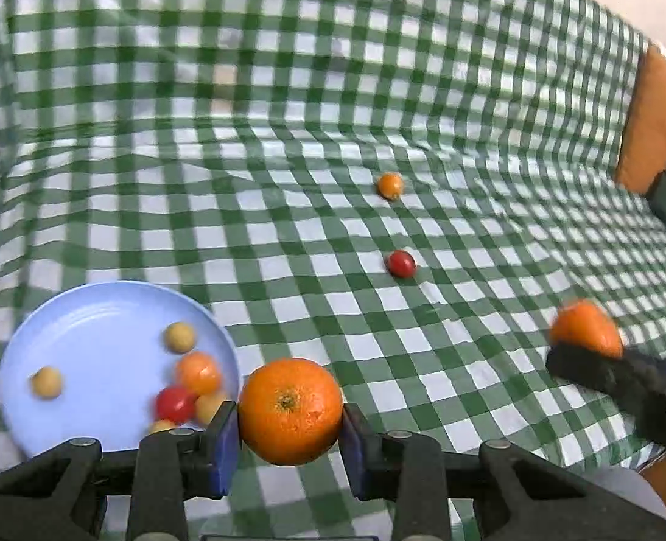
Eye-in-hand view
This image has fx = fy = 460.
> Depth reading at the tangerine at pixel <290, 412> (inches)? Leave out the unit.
5
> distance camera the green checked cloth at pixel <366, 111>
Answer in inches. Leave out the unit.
30
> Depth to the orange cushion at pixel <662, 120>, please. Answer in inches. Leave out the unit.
37
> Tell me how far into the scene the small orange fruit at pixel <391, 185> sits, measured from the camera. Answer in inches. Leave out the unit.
25
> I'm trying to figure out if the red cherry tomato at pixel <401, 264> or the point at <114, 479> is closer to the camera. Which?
point at <114, 479>
